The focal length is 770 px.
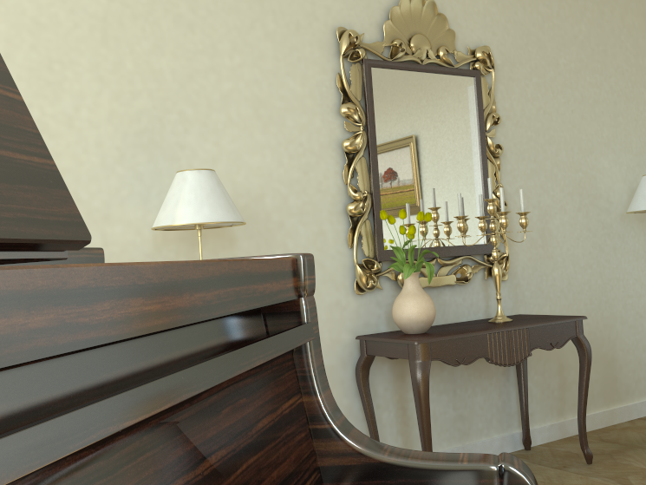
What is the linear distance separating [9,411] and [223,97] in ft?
10.6

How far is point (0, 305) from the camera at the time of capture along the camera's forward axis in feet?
1.19

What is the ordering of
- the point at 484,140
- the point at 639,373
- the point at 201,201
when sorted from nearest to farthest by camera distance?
the point at 201,201, the point at 484,140, the point at 639,373

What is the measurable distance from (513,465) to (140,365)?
45 centimetres

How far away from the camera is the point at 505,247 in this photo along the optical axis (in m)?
4.41

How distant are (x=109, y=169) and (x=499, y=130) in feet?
7.64

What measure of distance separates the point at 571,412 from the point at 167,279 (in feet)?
14.9

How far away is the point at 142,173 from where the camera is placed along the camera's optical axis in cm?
334

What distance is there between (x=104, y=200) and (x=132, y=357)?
279cm

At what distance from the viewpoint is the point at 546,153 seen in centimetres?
470

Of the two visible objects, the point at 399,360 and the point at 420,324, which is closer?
the point at 420,324

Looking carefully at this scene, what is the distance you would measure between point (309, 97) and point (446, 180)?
920 mm

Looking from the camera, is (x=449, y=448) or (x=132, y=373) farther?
(x=449, y=448)

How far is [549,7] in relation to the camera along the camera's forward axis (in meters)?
4.80

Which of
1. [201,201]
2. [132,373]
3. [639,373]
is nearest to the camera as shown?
[132,373]

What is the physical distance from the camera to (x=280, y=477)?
2.47 ft

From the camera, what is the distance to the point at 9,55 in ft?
10.1

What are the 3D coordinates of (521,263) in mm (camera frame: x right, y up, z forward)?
(1173, -123, 4529)

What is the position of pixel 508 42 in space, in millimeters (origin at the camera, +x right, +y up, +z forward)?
(1113, 1201, 4583)

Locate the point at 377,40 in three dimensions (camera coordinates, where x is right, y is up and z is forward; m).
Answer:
(0.29, 1.07, 4.06)

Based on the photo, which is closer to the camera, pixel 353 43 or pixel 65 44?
pixel 65 44

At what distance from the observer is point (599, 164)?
16.3ft

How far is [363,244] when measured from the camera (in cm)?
389
